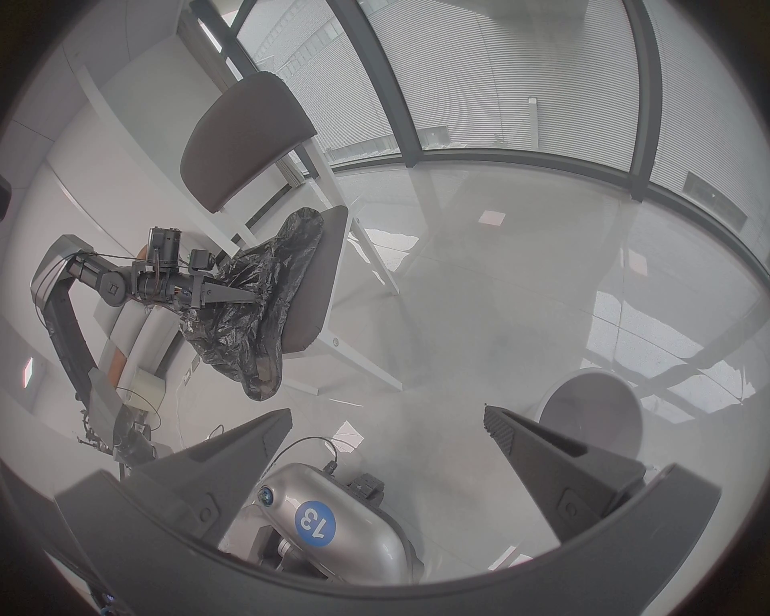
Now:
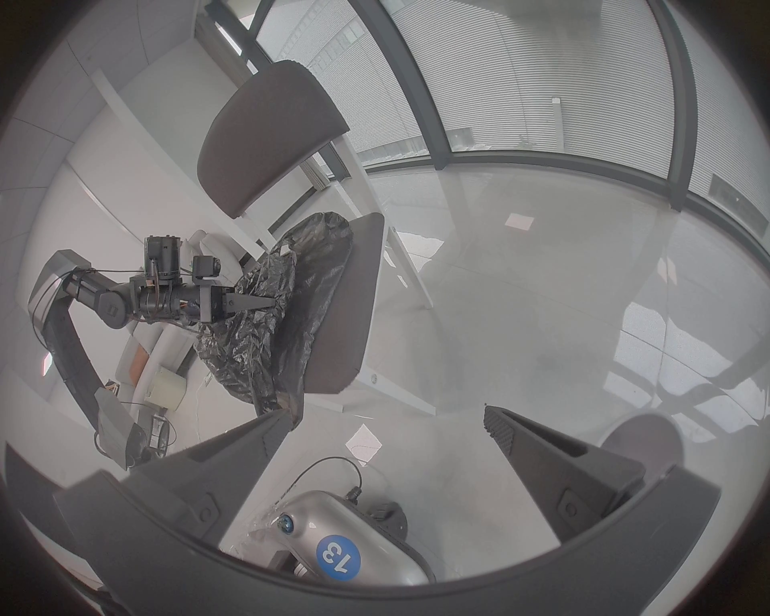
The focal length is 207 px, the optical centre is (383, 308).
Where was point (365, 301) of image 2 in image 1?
[327, 277]
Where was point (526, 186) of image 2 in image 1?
[490, 182]
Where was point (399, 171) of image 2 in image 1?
[373, 169]
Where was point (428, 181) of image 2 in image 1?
[398, 178]
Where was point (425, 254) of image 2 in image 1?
[392, 246]
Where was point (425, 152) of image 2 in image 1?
[397, 150]
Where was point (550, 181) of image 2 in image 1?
[514, 177]
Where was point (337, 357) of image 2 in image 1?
[303, 321]
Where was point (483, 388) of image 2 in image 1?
[445, 363]
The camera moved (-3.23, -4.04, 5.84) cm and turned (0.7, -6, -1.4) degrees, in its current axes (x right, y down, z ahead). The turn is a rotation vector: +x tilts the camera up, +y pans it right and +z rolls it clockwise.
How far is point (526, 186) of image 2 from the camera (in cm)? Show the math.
Same point in image 1: (490, 182)
Lens distortion: too large to triangulate
Depth ≈ 81.9 cm
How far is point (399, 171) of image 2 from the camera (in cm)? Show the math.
Same point in image 1: (373, 169)
Lens distortion: too large to triangulate
Depth ≈ 159.2 cm
